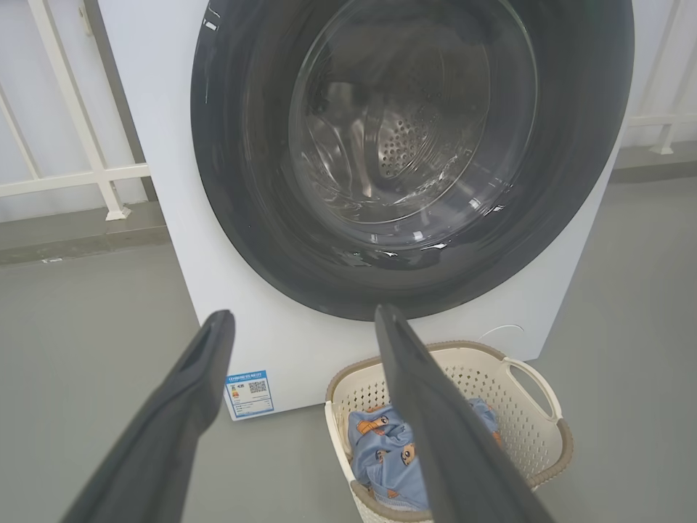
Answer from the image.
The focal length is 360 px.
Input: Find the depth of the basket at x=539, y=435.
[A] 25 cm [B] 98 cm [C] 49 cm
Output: C
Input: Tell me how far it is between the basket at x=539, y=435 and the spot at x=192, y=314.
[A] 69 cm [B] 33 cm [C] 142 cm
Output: A
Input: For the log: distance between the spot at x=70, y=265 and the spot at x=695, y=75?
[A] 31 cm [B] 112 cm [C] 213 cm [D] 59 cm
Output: C
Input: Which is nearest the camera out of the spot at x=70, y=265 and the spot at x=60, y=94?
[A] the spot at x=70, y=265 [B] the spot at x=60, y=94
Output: B
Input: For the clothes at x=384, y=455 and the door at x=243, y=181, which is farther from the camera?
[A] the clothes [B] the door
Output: A
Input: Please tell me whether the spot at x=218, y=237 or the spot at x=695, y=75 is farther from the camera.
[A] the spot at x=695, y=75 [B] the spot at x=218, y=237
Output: A
